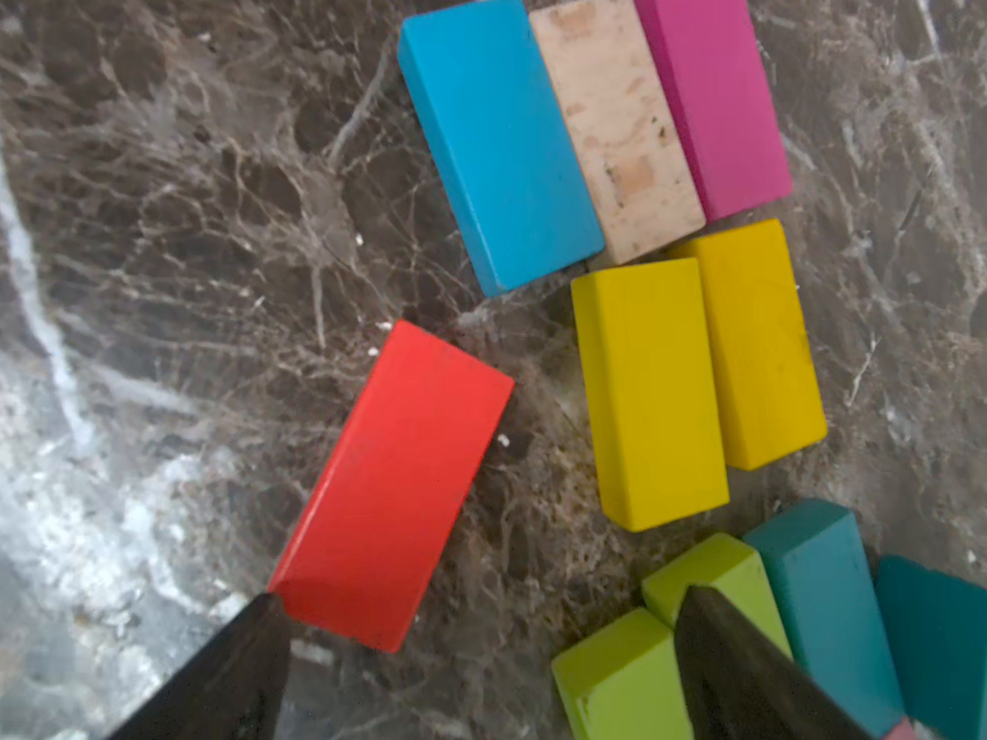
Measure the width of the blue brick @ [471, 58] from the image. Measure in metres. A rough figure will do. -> About 0.03 metres, judging by the image.
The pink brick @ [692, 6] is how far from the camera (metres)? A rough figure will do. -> 0.13 metres or so.
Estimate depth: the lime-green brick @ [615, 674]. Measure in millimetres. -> About 116 millimetres.
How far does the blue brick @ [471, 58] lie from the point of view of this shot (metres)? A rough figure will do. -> The camera is 0.11 metres from the blue brick @ [471, 58].
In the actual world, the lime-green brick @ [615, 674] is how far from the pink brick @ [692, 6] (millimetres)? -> Roughly 157 millimetres.
